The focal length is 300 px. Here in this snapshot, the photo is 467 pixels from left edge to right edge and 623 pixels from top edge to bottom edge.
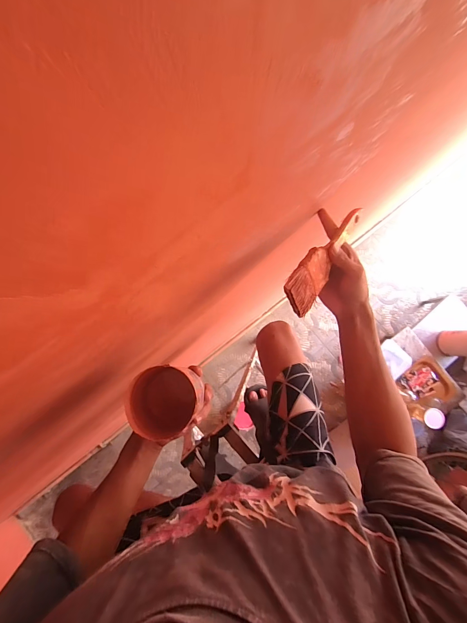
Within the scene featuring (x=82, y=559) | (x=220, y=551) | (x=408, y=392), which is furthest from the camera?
(x=408, y=392)

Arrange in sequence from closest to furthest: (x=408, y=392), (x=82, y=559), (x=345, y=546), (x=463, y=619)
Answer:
(x=463, y=619) < (x=345, y=546) < (x=82, y=559) < (x=408, y=392)

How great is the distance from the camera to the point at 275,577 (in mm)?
195

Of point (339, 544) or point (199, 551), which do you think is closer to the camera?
point (339, 544)

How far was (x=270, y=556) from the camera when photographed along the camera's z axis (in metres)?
0.21

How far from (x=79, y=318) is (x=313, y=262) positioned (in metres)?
0.29

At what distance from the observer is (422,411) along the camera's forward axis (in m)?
1.50

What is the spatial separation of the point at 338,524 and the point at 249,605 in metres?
0.09

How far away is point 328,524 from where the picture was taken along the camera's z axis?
0.23 meters

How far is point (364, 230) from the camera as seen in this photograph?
82.10 inches

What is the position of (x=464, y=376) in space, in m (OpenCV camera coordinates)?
(1.429, 0.403, 1.826)

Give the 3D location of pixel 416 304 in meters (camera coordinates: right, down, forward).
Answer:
(1.257, -0.050, 2.030)

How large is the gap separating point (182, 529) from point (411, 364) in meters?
1.67

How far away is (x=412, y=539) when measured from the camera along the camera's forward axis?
21.0cm

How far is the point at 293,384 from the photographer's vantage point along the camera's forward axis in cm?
61.7

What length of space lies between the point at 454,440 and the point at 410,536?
2.13 metres

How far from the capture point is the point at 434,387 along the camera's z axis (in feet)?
5.19

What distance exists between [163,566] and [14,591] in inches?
7.76

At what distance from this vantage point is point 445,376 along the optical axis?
5.291 feet

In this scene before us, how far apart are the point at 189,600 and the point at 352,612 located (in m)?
0.10

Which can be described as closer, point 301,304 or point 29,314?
point 29,314

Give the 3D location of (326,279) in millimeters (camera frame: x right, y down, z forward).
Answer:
(134, -46, 426)

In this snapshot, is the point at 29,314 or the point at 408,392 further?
the point at 408,392
